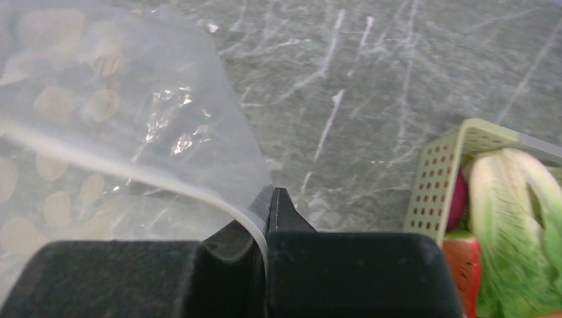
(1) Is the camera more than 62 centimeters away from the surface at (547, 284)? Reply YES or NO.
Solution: NO.
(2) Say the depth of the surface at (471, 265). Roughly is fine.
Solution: 27 centimeters.
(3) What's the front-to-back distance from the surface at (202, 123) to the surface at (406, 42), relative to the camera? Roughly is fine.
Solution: 5 centimeters.
